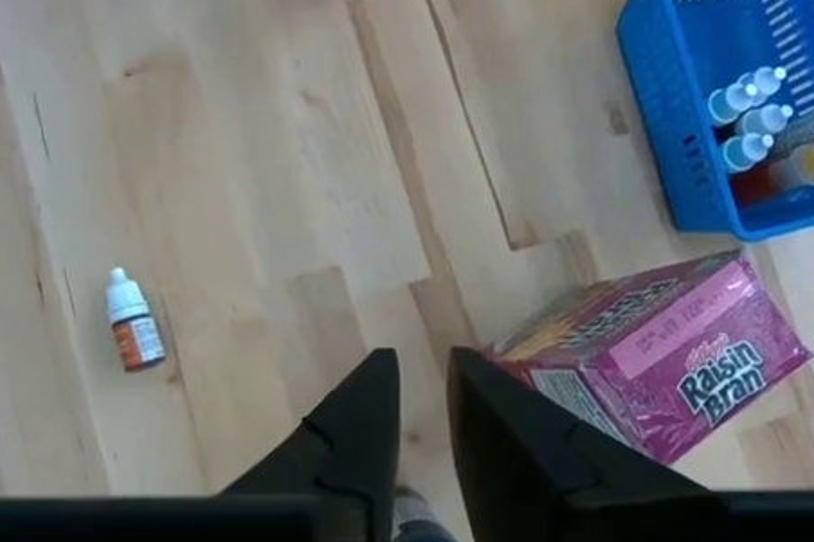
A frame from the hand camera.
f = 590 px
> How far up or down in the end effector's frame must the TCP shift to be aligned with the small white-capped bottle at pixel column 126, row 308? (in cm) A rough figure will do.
The up/down move of the end effector in its own frame that lines it up with the small white-capped bottle at pixel column 126, row 308 is 5 cm down.
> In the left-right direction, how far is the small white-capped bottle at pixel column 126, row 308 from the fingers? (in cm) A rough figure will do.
13 cm to the left to line up with the small white-capped bottle at pixel column 126, row 308.
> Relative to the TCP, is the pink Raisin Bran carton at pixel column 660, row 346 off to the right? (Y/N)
Y
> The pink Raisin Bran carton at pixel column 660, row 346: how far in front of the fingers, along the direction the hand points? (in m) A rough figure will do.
Estimated 0.07 m.
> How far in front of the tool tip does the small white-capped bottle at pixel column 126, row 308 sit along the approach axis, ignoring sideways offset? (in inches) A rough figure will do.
I'd say 6 in.
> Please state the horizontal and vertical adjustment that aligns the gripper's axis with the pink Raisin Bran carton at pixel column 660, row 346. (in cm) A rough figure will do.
The alignment correction needed for the pink Raisin Bran carton at pixel column 660, row 346 in the gripper frame is 8 cm to the right and 3 cm down.
